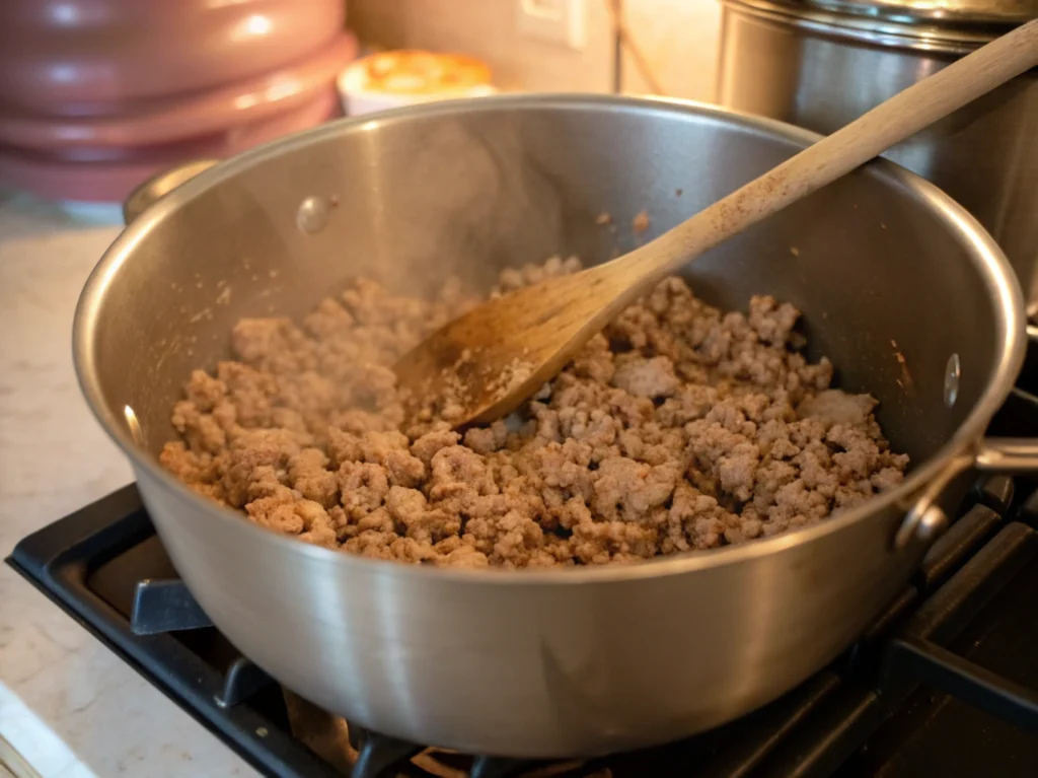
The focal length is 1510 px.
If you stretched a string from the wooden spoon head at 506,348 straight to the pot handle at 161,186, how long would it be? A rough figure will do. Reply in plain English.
Roughly 13 cm.

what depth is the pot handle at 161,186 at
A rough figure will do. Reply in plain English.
Somewhere near 53 cm.

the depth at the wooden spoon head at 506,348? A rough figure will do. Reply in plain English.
Maybe 54 cm.

